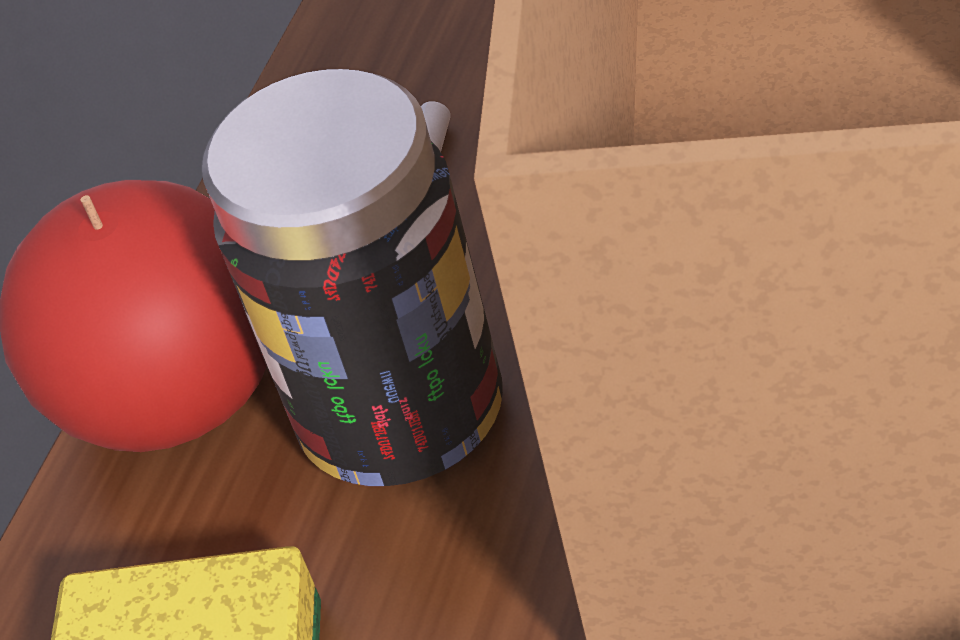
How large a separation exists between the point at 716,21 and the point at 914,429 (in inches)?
10.51

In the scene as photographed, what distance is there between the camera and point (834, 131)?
0.295 m

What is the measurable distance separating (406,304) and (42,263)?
0.105m

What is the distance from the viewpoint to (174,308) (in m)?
0.454

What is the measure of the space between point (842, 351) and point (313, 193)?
0.447 ft

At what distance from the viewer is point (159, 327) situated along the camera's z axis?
1.486ft

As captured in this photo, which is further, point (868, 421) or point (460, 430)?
point (460, 430)

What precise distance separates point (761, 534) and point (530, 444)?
11.5 centimetres

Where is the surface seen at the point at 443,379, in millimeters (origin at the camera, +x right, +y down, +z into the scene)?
(-9, 15, 449)

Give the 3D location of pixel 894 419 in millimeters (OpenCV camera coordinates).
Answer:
(81, 20, 342)

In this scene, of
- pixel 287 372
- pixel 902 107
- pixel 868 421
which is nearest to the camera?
pixel 868 421

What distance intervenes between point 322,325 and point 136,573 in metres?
0.082

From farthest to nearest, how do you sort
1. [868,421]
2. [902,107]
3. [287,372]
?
[902,107] → [287,372] → [868,421]

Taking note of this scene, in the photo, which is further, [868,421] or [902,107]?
[902,107]

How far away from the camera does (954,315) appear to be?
1.046 feet

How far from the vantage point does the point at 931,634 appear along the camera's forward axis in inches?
15.70

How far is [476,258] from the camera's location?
0.531 m

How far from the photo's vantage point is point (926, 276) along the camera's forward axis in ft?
1.023

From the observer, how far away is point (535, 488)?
46.9 cm

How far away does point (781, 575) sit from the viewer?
38.6 cm

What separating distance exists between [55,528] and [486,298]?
0.461 feet

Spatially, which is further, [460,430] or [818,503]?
[460,430]

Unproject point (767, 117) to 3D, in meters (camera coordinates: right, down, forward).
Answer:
(0.090, -0.063, 0.546)
